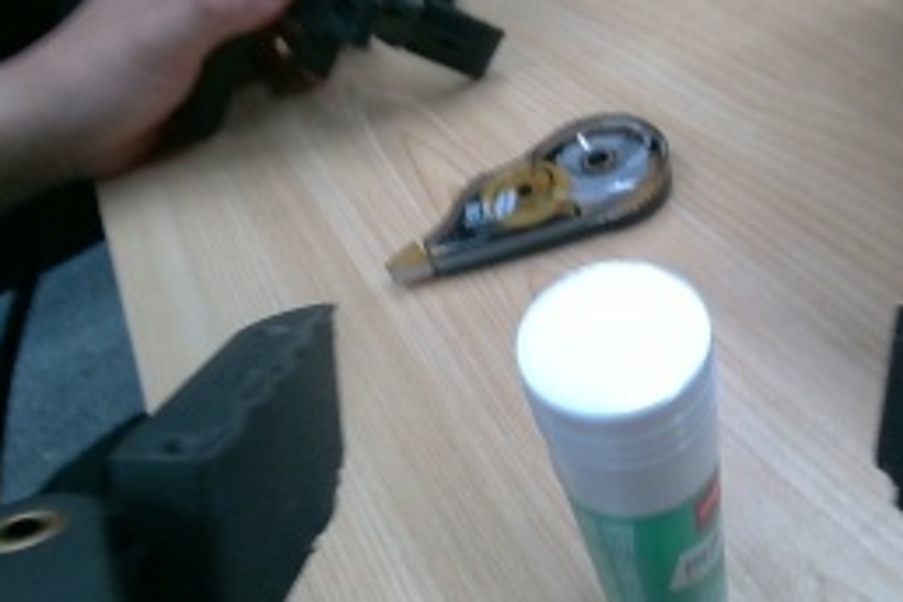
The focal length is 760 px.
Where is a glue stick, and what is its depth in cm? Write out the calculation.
Pixel: (614, 330)
Edge pixels: (559, 471), (716, 459)
Size in the image = √((716 - 559)² + (471 - 459)²) = 157 px
True size ≈ 2.2 cm
Distance = focal length · true size / size in the image = 760 · 2.2 / 157 = 10.6 cm
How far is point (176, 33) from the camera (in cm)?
28.6
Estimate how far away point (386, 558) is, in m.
0.190
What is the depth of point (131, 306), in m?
0.278
